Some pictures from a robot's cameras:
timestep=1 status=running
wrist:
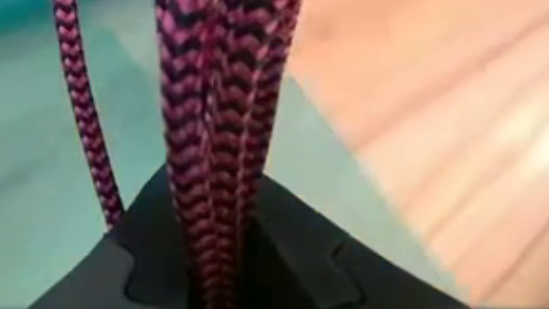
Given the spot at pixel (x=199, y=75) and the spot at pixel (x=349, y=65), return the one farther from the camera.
the spot at pixel (x=349, y=65)

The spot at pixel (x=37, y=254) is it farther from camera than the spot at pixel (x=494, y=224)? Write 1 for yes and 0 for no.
0

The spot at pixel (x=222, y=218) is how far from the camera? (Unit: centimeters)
7.7 cm

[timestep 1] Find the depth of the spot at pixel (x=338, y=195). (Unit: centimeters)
31.4 cm

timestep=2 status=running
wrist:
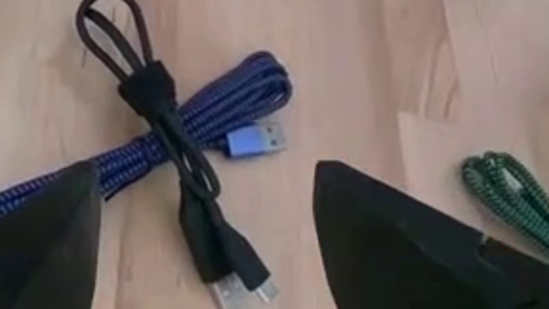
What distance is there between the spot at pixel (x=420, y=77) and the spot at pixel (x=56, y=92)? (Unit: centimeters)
19.7 cm

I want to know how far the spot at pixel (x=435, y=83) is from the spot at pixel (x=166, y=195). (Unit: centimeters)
17.4 cm

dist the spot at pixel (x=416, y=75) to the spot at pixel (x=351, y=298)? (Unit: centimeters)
26.1 cm

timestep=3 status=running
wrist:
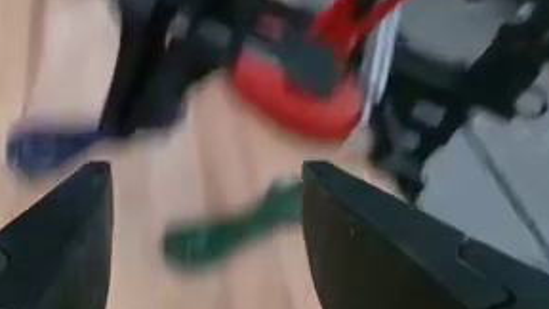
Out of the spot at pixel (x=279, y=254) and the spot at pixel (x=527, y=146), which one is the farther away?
the spot at pixel (x=527, y=146)

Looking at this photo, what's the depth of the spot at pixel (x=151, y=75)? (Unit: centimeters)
32.2 cm

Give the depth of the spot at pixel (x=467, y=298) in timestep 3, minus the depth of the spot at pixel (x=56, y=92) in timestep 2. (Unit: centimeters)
-16.2 cm

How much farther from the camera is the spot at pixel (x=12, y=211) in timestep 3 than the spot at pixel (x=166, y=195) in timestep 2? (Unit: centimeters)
8.9 cm

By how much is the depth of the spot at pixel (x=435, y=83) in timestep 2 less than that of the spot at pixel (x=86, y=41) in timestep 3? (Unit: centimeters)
14.0 cm

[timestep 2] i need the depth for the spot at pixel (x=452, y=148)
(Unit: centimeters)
34.0 cm

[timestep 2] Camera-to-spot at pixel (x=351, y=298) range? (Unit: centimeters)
9.8 cm

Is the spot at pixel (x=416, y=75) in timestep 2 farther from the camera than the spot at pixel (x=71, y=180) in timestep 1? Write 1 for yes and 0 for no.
1

